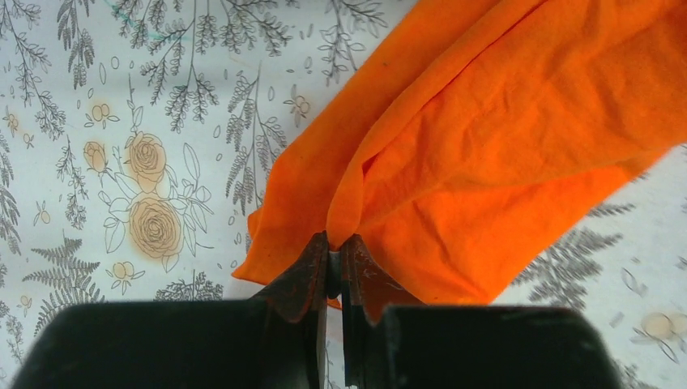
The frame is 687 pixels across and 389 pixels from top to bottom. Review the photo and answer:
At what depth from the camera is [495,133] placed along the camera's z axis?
0.13m

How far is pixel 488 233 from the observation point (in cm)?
14.2

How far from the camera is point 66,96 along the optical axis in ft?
0.68

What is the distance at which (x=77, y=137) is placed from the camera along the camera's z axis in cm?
21.0

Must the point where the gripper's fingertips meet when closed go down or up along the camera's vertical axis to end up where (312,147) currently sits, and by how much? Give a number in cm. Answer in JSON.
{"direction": "up", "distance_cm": 4.1}

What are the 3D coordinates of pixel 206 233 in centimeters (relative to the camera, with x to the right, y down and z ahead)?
(-7.8, 2.0, 19.5)

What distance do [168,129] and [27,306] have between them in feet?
0.62

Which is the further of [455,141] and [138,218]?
[138,218]

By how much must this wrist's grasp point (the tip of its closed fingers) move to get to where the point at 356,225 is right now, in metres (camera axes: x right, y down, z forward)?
(0.007, -0.007, -0.004)

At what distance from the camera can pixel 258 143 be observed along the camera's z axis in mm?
176

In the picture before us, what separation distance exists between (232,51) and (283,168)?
0.223ft

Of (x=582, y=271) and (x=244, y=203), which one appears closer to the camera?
(x=582, y=271)

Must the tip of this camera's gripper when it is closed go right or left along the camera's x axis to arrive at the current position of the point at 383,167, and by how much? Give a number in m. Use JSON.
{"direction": "right", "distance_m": 0.019}

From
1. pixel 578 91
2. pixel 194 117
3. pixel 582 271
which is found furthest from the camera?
pixel 194 117

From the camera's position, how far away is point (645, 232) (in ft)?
0.45

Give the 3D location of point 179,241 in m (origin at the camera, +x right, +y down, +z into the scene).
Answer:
(-0.096, 0.025, 0.201)

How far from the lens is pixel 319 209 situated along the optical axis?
16.0cm

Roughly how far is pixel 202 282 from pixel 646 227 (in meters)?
0.21

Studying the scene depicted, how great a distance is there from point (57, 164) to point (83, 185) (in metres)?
0.02

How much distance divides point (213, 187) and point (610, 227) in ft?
0.61

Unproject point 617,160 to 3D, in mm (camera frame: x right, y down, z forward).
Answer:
(99, -14, 126)

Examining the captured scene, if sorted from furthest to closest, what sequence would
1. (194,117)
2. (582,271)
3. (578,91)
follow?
(194,117)
(582,271)
(578,91)

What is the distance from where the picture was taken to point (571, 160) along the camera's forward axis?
0.13 m

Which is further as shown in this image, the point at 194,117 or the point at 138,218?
the point at 138,218

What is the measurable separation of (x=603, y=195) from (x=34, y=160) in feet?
1.04

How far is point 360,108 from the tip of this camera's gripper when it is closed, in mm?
58

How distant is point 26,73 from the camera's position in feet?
0.70
